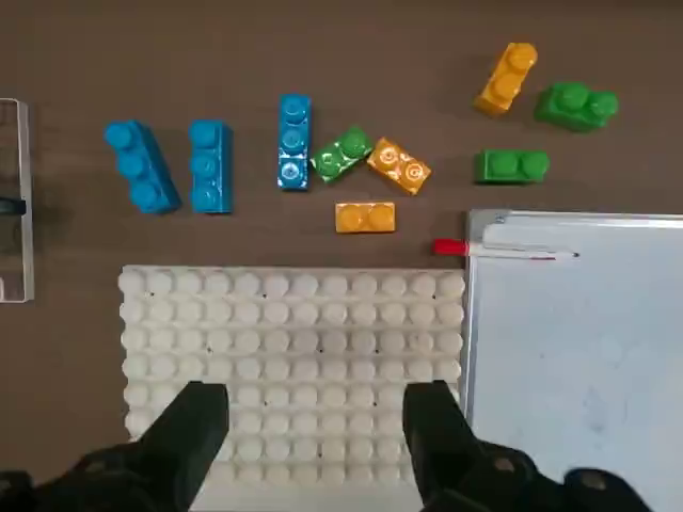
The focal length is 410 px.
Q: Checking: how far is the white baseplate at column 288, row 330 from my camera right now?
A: Approx. 18.0 inches
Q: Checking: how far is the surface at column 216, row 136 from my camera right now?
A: Approx. 16.4 inches
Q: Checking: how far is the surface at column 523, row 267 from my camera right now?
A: Approx. 17.9 inches
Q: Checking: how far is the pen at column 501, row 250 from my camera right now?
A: Approx. 17.8 inches
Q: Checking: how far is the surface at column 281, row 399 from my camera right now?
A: Approx. 18.0 inches
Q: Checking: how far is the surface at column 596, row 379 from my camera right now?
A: Approx. 18.6 inches
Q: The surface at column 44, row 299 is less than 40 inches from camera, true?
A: Yes
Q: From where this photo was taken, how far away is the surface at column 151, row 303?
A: Approx. 17.8 inches
